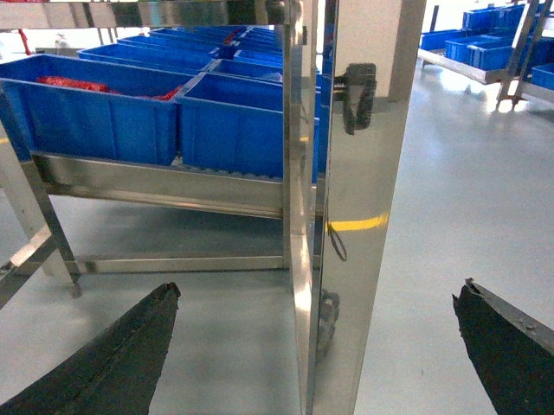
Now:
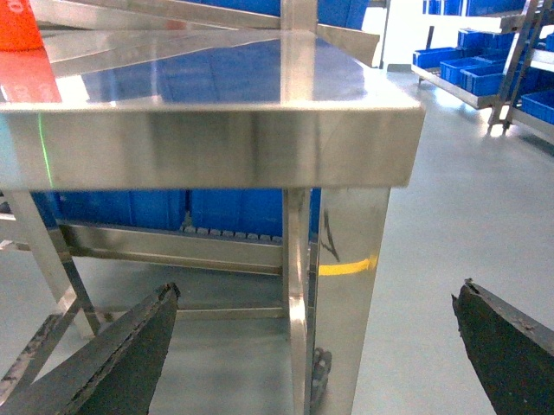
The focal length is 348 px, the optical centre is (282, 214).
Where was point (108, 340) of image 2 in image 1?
on the gripper
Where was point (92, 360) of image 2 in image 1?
on the gripper
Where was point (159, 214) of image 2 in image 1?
[148, 154]
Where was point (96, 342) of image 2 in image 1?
on the gripper
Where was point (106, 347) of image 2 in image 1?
on the gripper
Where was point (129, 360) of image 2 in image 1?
on the gripper
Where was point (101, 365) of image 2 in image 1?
on the gripper
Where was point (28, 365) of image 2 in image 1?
out of view
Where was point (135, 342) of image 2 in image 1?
on the gripper
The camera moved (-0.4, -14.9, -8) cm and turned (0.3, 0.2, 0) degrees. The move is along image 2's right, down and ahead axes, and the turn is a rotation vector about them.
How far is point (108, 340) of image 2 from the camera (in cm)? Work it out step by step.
Same point in image 1: it moves with the camera, so can't triangulate
Depth by eye ≈ 7.7 cm
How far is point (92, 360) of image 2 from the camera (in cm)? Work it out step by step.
Same point in image 1: it moves with the camera, so can't triangulate
Depth by eye ≈ 7.1 cm
